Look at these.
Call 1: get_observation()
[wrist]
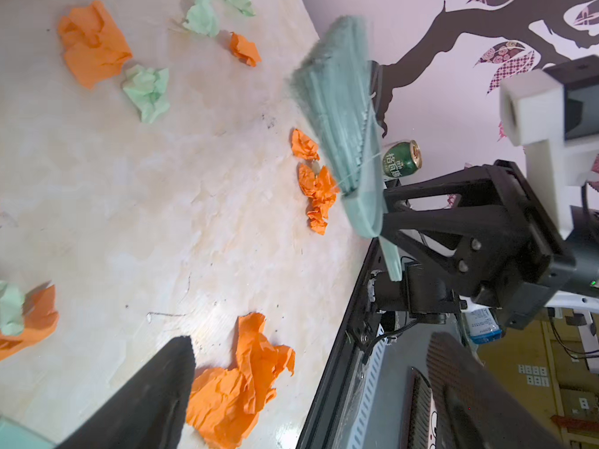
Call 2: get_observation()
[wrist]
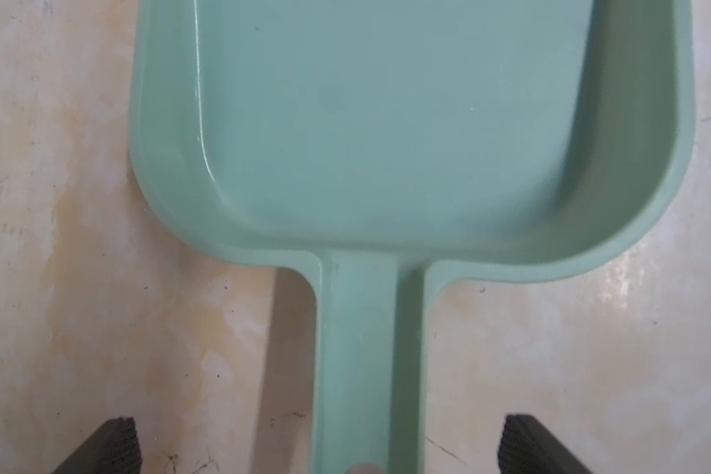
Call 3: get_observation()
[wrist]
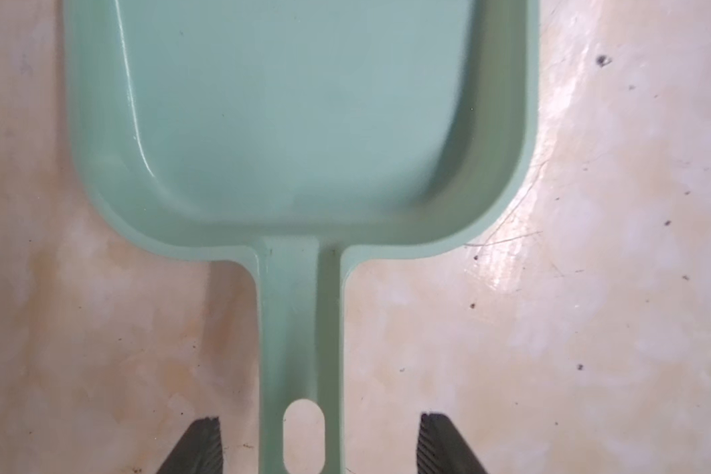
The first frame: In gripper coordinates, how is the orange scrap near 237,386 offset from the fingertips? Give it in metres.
0.067 m left, 0.213 m down, 0.119 m forward

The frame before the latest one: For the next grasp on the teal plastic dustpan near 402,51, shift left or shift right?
right

